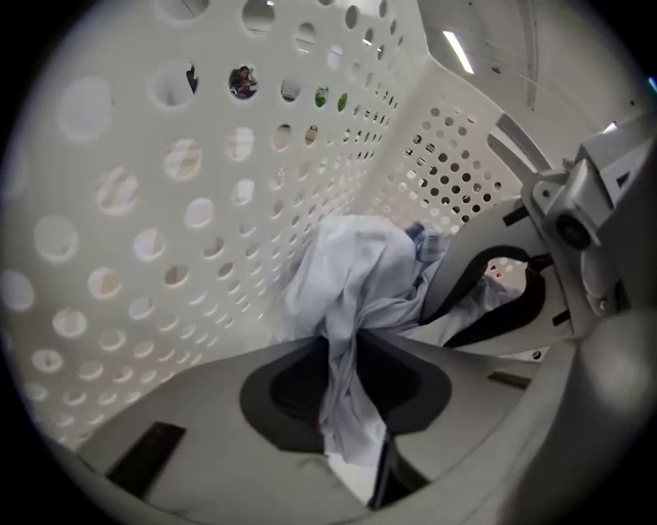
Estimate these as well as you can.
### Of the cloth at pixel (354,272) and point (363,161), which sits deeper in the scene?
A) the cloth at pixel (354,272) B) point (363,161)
B)

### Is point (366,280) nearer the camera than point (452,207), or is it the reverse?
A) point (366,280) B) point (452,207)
A)

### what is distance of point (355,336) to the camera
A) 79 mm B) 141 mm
A)

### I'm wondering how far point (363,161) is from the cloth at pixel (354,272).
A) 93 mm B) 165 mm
A)

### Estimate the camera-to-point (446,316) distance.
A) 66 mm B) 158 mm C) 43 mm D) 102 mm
D)

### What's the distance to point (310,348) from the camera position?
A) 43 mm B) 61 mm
B)

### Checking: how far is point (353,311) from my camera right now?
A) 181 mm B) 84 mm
B)

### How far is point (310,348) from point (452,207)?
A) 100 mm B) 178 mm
B)

